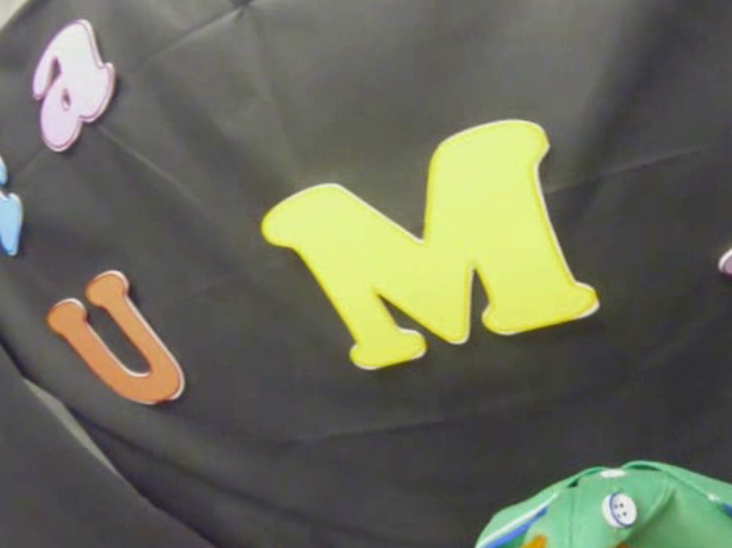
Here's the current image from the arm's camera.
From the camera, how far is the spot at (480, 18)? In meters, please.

~0.437 m

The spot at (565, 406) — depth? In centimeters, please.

~71.8 cm

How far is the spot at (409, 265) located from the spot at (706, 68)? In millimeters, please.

~418 mm

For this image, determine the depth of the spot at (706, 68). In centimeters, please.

~39.1 cm

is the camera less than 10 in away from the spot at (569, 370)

nope

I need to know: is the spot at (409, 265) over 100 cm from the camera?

nope

